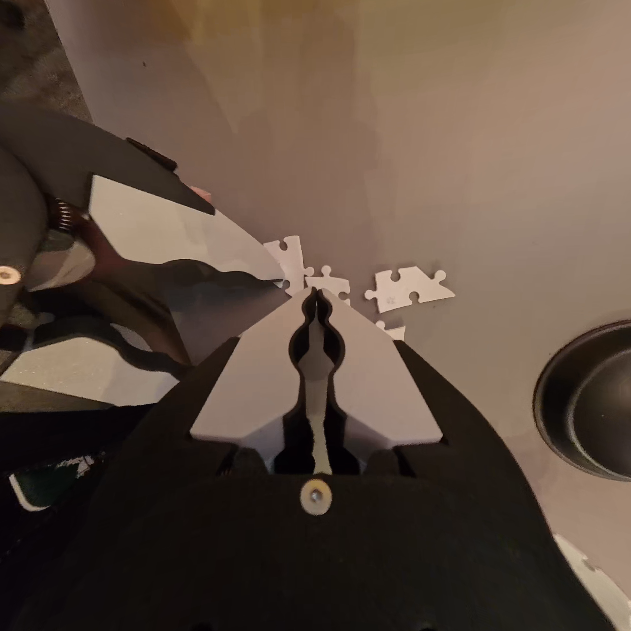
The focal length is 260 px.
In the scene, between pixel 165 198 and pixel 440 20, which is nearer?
pixel 165 198

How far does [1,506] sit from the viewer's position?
0.117 metres

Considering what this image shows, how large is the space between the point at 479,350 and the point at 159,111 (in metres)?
0.237

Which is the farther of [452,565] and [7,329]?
[7,329]

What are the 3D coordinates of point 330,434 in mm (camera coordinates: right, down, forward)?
(10, 80, 178)

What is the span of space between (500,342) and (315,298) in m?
0.108

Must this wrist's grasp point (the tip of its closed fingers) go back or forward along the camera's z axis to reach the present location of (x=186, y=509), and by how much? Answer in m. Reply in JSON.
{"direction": "back", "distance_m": 0.105}

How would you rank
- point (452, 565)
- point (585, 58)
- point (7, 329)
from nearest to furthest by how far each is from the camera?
point (452, 565)
point (7, 329)
point (585, 58)

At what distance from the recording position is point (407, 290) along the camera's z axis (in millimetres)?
151

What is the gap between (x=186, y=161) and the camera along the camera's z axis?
164mm

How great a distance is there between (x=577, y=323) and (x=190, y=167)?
0.777ft

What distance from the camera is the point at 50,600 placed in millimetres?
41

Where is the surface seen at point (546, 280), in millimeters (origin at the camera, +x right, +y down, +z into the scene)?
(120, -18, 138)

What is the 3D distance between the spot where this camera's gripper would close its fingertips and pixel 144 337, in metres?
0.142

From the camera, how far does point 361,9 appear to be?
132mm

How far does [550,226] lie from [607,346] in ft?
0.215

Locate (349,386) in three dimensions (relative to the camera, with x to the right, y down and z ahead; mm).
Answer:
(10, 21, 78)

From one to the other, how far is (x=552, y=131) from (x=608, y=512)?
21.1 cm

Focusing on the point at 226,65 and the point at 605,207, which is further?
the point at 226,65

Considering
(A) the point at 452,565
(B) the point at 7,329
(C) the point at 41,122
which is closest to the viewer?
(A) the point at 452,565

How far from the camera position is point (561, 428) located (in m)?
0.141

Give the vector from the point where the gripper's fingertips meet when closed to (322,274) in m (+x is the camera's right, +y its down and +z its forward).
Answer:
(0.004, -0.010, 0.009)

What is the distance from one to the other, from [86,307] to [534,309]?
27.6 cm

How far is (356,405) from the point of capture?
7.2 centimetres

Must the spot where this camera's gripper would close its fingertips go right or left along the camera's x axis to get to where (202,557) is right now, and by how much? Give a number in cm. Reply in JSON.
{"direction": "left", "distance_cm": 1.8}

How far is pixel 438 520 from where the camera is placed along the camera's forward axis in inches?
1.84

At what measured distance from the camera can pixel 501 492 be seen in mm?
54
